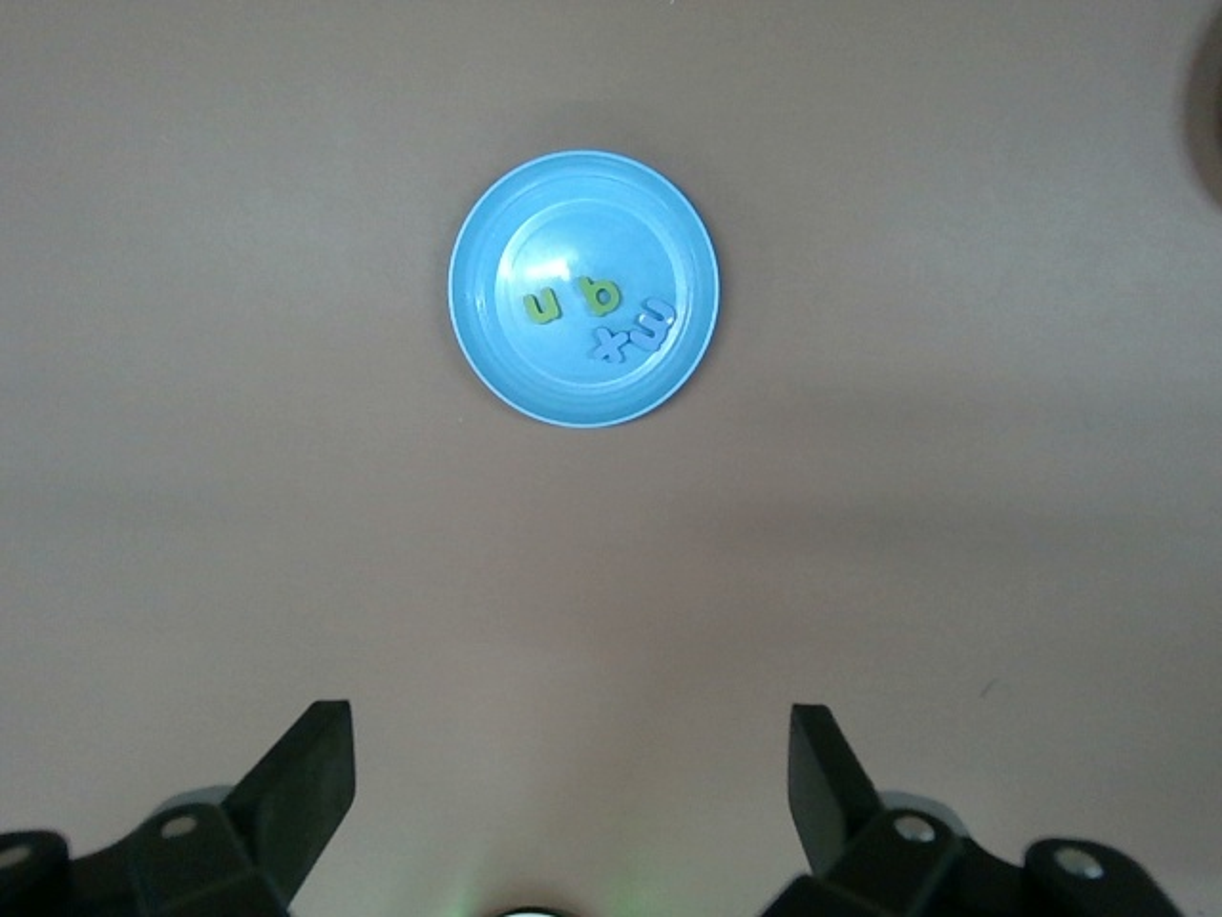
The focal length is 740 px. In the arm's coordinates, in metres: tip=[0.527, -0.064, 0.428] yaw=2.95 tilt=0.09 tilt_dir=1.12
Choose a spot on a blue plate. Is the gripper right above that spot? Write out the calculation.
Blue plate: pixel (583, 266)
Going straight down, the gripper lands at: (617, 448)
Gap right in the picture ≈ -0.022 m
Gap up in the picture ≈ 0.140 m
Picture right, in the arm's axes = (cos(yaw), sin(yaw)) = (cos(2.95), sin(2.95)) = (-0.982, 0.190)
Picture up, in the arm's axes = (-sin(yaw), cos(yaw)) = (-0.190, -0.982)
Move = gap right × picture right + gap up × picture up = -0.022 × (-0.982, 0.190) + 0.140 × (-0.190, -0.982) = (-0.005, -0.142) m
Goal = tip + move = (0.527, -0.064) + (-0.005, -0.142) = (0.522, -0.206) m
Distance to move = √((-0.005)² + (-0.142)²) = 0.142 m
Lined up (within 0.02 m)? 0.142 ≥ 0.02, so no
